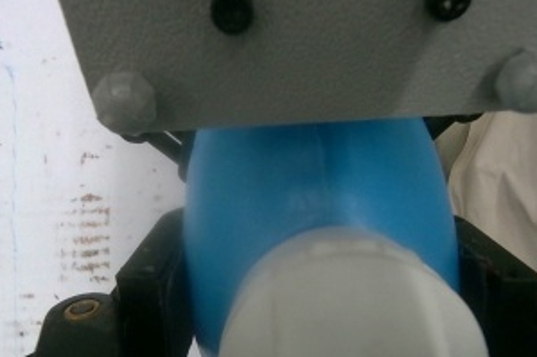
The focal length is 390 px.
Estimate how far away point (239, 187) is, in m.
0.075
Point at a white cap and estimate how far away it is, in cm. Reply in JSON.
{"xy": [354, 345], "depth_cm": 5.2}
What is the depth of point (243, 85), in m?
0.052
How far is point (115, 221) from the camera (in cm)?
31.6
